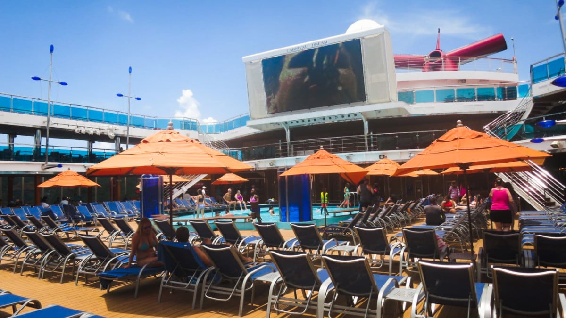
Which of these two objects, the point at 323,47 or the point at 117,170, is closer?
the point at 117,170

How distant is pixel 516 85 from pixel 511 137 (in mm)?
10920

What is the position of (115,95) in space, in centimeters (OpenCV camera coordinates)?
(-1260, -475, 2812)

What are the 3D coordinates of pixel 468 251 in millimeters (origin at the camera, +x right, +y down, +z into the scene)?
(3844, 1930, 7773)

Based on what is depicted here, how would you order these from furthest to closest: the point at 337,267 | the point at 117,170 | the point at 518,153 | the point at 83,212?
1. the point at 83,212
2. the point at 117,170
3. the point at 518,153
4. the point at 337,267

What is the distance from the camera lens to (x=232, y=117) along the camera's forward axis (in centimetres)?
3359

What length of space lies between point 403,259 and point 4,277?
7.34 meters

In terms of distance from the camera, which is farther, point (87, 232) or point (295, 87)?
point (295, 87)

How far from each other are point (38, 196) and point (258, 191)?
1573 centimetres

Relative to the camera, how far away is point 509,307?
3299 mm

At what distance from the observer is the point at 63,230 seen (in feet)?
36.5

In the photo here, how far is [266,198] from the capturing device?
31.2 meters

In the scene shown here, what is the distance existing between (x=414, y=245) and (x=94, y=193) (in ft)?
94.4

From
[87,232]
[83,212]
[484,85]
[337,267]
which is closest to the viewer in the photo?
[337,267]

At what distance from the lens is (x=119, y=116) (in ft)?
92.9

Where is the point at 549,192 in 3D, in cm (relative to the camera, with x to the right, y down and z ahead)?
(945, 120, 1326)

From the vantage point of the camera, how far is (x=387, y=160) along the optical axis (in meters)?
14.8

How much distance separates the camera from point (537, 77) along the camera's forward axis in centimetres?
1579

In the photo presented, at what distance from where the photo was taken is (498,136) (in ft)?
53.2

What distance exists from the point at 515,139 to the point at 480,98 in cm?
968

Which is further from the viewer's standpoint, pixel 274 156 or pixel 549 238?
pixel 274 156

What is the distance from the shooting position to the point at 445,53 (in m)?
37.0

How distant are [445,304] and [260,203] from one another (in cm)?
2830
